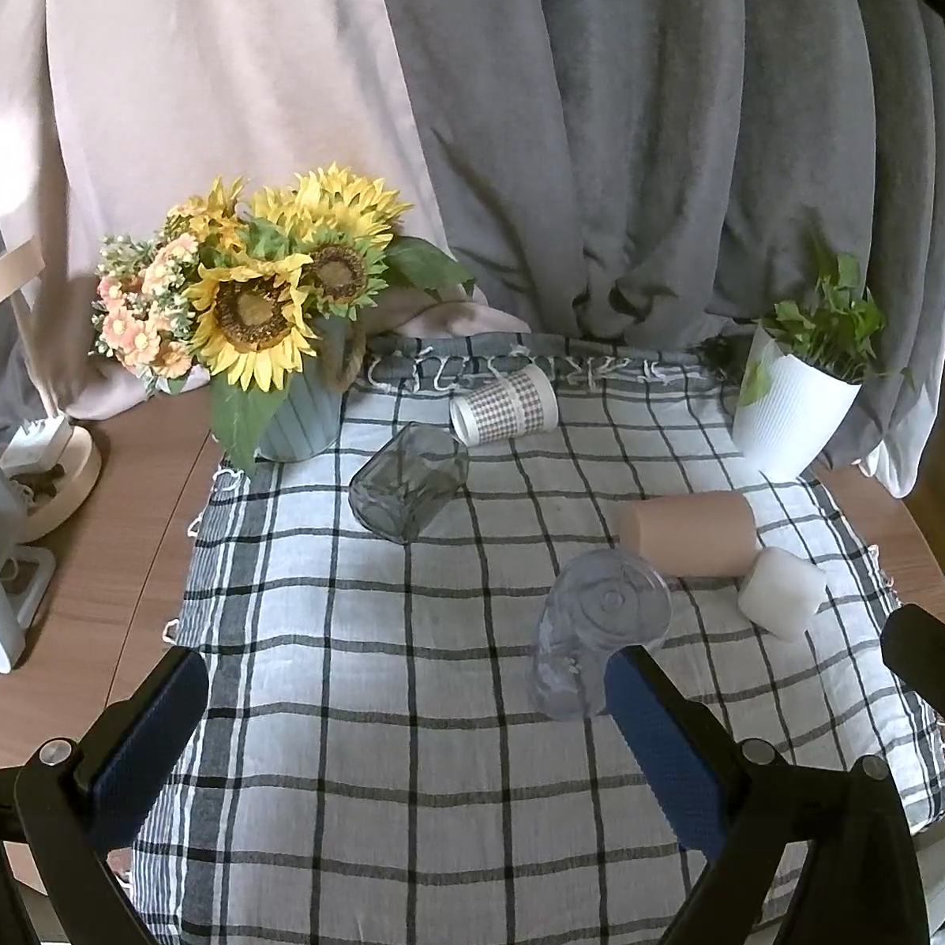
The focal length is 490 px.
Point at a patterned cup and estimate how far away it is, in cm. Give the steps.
Pixel: (514, 404)
Edge pixels: (495, 379), (510, 437)
Size in pixels = √((510 - 495)² + (437 - 379)²) = 60 px
Physical size ≈ 6.0 cm
Depth = focal length · physical size / size in pixels = 490 · 6.0 / 60 = 49.0 cm
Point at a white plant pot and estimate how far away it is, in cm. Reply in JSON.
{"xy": [790, 408], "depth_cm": 38.1}
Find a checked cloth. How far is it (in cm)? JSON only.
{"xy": [373, 815], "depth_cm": 26.6}
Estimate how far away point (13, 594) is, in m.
0.37
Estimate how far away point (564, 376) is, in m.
0.56
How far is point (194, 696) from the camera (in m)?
0.10
